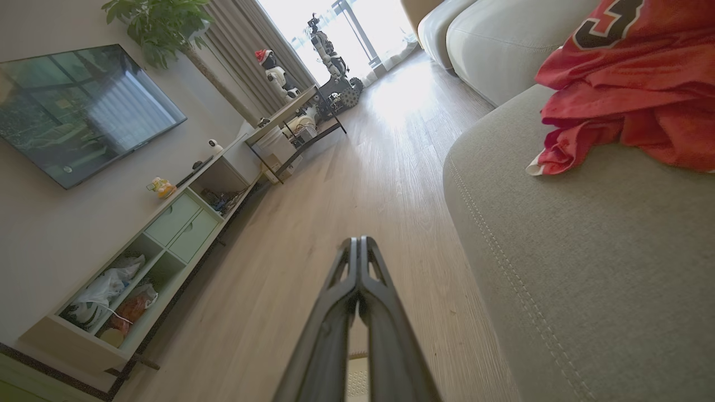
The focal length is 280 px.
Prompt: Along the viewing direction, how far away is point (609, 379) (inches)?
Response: Roughly 5.9in

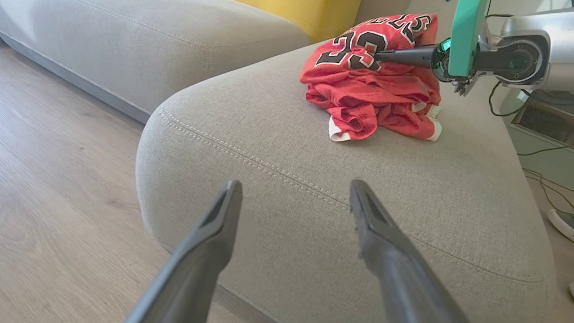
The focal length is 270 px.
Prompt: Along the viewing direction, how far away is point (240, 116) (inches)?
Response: Roughly 13.7in

